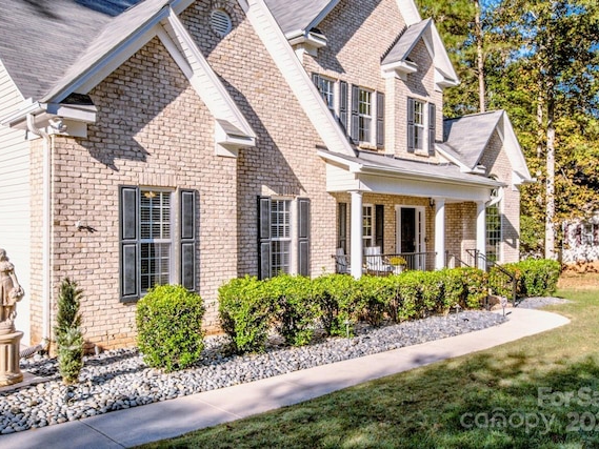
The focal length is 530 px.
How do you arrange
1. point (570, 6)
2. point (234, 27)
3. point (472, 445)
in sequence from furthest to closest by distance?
1. point (570, 6)
2. point (234, 27)
3. point (472, 445)

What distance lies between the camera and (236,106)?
34.1ft

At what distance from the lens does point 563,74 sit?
23.4 metres

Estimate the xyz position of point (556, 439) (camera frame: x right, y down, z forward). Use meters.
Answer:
(2.60, 2.18, 5.35)

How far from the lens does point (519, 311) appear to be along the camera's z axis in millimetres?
13769

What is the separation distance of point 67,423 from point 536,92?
2293cm

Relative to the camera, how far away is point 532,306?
14.6 meters

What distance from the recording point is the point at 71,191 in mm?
8484

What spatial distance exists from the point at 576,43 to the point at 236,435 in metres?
23.8

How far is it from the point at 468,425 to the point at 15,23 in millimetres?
10225

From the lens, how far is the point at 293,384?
7.36 meters

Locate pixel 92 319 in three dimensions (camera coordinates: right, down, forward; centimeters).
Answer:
(-337, 154, 874)

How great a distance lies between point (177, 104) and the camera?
388 inches

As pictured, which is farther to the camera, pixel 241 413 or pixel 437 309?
pixel 437 309

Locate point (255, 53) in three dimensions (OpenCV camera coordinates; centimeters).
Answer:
(-99, -386, 1201)

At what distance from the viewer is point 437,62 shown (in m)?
17.9

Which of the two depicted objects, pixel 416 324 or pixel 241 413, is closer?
pixel 241 413

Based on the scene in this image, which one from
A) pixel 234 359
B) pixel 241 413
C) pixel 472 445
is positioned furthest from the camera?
pixel 234 359

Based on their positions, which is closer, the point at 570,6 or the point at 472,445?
the point at 472,445

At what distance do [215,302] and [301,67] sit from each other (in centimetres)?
580

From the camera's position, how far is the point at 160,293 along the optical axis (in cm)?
798

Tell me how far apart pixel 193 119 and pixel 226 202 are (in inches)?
67.9

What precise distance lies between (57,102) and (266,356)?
513cm
